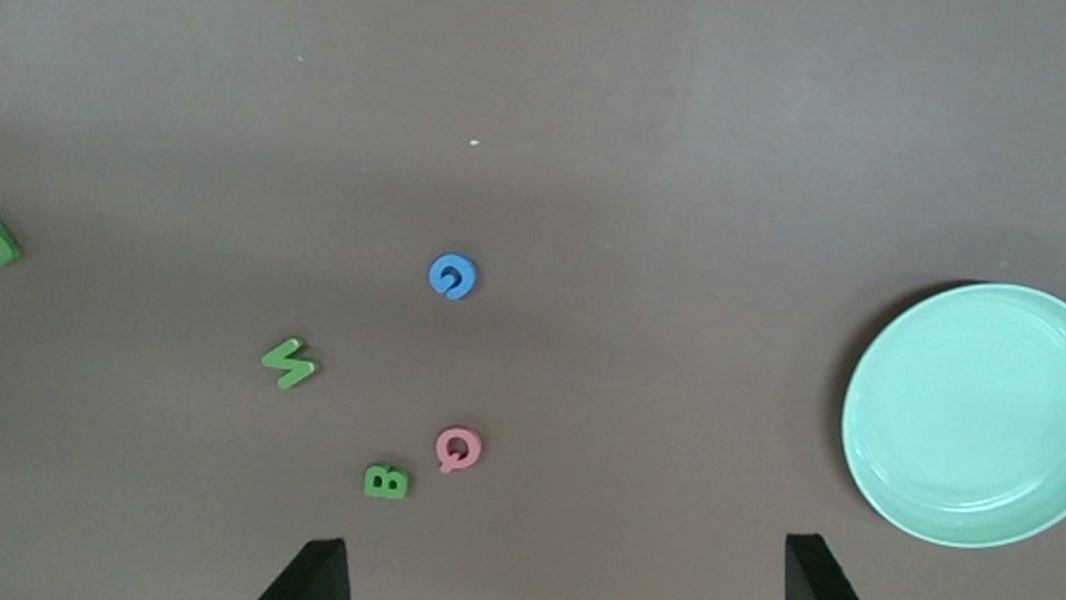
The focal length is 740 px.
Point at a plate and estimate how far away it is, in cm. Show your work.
Position in the image: (986, 400)
Endpoints: (983, 285), (983, 545)
Size in the image = 545 − 285 = 260 px
Actual size ≈ 19.3 cm
Depth = focal length × actual size / size in the image = 740 × 19.3 / 260 = 54.9 cm
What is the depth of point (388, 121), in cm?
52.2
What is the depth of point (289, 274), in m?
0.543
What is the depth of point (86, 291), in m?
0.550
